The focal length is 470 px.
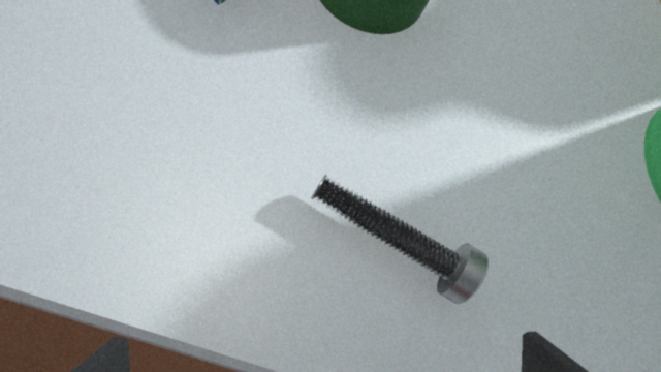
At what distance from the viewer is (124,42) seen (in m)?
0.13

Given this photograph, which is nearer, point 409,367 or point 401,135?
point 409,367

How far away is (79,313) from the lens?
0.348 feet

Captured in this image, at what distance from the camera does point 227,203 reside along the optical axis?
12.3 centimetres

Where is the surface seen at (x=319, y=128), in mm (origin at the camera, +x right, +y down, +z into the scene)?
(-3, -17, 137)

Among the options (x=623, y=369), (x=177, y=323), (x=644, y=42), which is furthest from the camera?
(x=644, y=42)

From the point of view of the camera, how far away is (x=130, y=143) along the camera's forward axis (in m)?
0.12

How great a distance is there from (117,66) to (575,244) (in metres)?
0.14

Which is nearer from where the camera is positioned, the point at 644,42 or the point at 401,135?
the point at 401,135

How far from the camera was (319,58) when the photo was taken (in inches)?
5.76

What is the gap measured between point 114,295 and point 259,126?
5.7cm

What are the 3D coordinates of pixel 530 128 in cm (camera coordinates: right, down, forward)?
(6.6, -1.9, 15.6)

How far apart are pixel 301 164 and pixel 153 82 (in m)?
0.05

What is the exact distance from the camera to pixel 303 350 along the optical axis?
114 millimetres

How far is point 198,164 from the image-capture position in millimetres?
125

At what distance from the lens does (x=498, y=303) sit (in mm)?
130

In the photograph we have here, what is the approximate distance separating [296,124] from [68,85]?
0.06 metres
